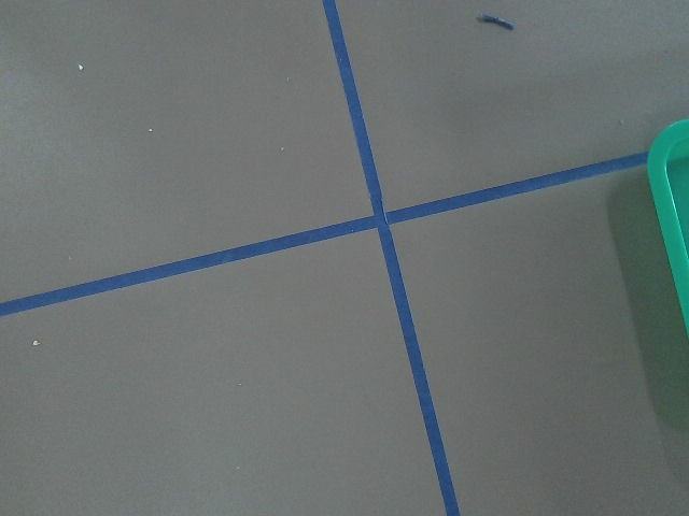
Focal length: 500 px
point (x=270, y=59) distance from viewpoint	433 millimeters
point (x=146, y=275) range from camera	418 millimeters
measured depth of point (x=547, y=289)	413 millimeters
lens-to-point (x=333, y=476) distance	404 millimeters
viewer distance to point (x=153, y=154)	429 millimeters
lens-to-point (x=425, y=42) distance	431 millimeters
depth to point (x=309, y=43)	434 millimeters
